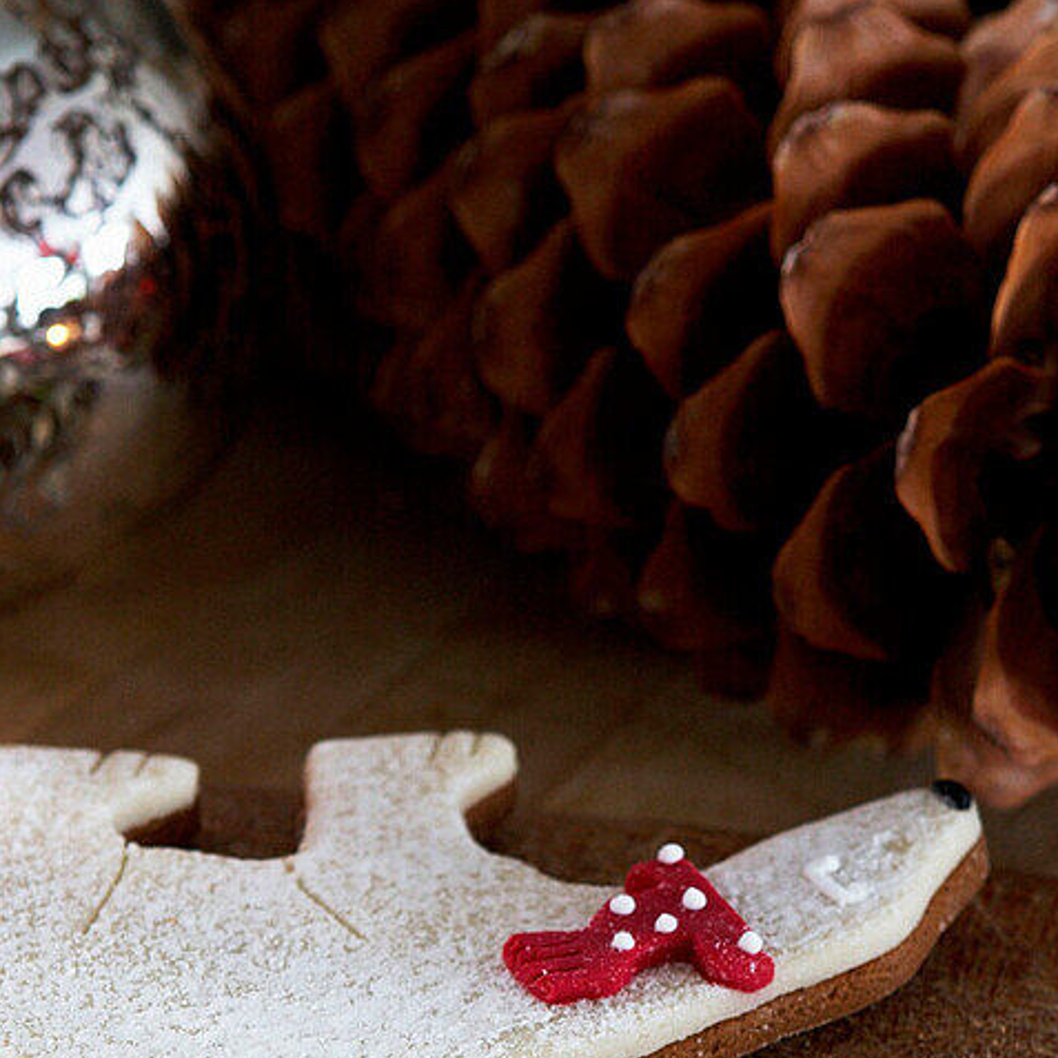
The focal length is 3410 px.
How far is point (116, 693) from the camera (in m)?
0.509
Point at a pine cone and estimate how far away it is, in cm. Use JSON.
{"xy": [979, 407], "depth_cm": 42.7}
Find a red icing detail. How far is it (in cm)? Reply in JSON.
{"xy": [648, 943], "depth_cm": 40.1}
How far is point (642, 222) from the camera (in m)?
0.454
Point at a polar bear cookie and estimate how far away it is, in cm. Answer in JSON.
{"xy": [351, 959], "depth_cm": 40.6}
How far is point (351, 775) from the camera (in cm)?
43.9
